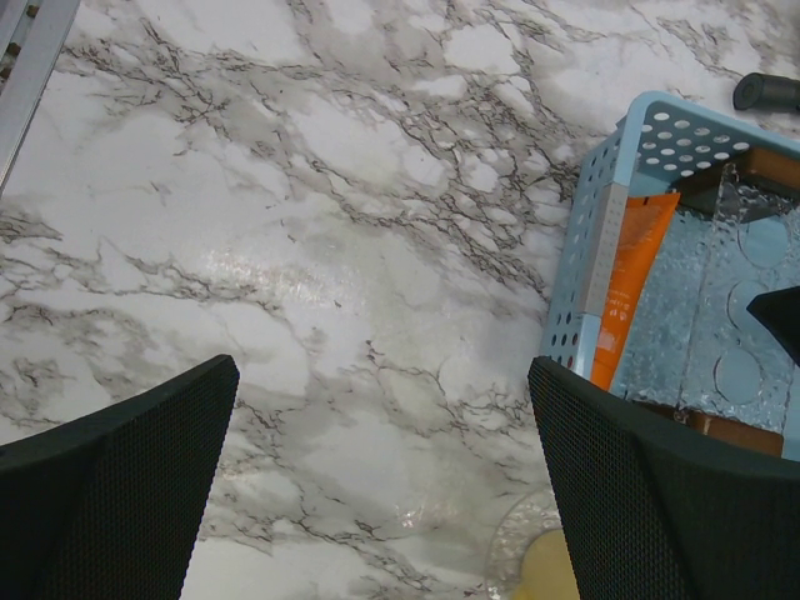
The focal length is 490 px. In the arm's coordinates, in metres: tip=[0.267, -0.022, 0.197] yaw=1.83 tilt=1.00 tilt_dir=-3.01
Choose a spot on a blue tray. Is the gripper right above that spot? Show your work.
Blue tray: pixel (578, 288)
Going straight down, the gripper lands at: (342, 365)
Gap right in the image ≈ 0.142 m
Gap up in the image ≈ 0.047 m
Image right, in the arm's axes = (cos(yaw), sin(yaw)) = (cos(1.83), sin(1.83)) = (-0.256, 0.967)
Image up, in the arm's axes = (-sin(yaw), cos(yaw)) = (-0.967, -0.256)
Move = gap right × image right + gap up × image up = 0.142 × (-0.256, 0.967) + 0.047 × (-0.967, -0.256) = (-0.082, 0.125) m
Goal = tip + move = (0.267, -0.022) + (-0.082, 0.125) = (0.185, 0.103) m
Distance to move = √((-0.082)² + 0.125²) = 0.149 m
Lined up (within 0.02 m)? 0.149 ≥ 0.02, so no
